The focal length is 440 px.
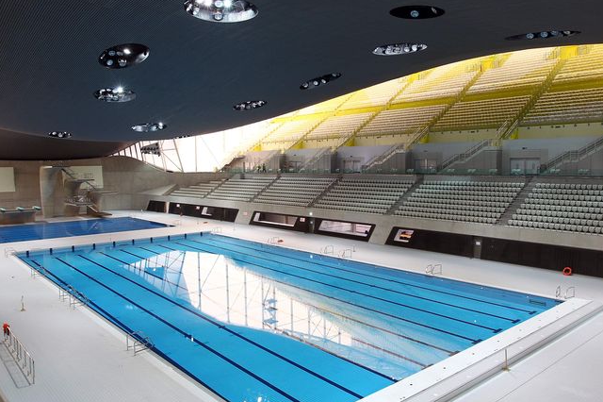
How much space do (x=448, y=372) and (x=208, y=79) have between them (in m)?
9.04

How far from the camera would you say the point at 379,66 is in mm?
12165

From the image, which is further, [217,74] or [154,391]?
[217,74]

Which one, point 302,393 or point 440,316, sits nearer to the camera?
point 302,393

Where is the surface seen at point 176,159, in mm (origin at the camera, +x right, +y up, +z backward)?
(-10837, 3594, -38626)

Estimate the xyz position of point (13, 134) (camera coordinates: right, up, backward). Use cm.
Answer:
(-1482, 344, -2313)

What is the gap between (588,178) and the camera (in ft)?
48.7

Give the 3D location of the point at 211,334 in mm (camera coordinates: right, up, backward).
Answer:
(-1780, -2646, -8903)

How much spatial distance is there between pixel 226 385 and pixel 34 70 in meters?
7.61

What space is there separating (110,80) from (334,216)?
1166cm

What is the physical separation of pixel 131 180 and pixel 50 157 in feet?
17.9

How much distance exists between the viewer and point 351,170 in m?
25.1

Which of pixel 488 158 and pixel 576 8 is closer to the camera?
pixel 576 8

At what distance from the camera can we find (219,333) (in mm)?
8929

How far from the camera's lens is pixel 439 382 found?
20.1 ft

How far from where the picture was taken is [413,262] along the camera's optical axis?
14.4m

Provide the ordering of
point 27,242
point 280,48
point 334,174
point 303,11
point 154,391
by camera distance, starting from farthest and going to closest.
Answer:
point 334,174, point 27,242, point 280,48, point 303,11, point 154,391

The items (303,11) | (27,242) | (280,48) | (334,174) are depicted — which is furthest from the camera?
(334,174)

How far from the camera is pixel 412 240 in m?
16.7

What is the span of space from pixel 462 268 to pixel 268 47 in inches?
346

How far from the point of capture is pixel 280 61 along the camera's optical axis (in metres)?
10.6

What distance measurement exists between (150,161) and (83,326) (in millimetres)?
32081

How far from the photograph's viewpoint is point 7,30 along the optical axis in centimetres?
708
